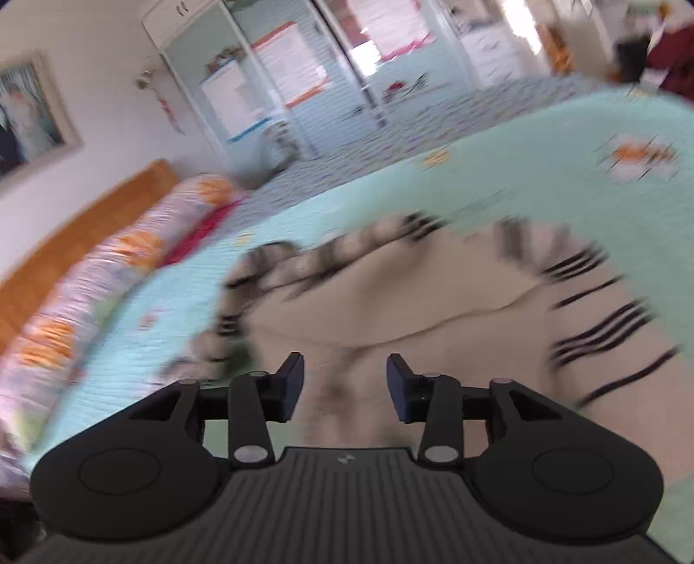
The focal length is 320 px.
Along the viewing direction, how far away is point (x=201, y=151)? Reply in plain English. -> The depth of point (x=201, y=151) is 238.0 centimeters.
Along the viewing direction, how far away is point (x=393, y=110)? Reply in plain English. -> The depth of point (x=393, y=110) is 206.6 centimeters.
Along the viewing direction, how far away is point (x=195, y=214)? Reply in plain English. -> The depth of point (x=195, y=214) is 147.8 centimeters.
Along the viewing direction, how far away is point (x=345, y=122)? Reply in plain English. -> The depth of point (x=345, y=122) is 217.4 centimeters.
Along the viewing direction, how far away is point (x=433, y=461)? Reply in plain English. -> The depth of point (x=433, y=461) is 5.6 centimeters.
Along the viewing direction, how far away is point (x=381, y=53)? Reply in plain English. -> The depth of point (x=381, y=53) is 180.9 centimeters.
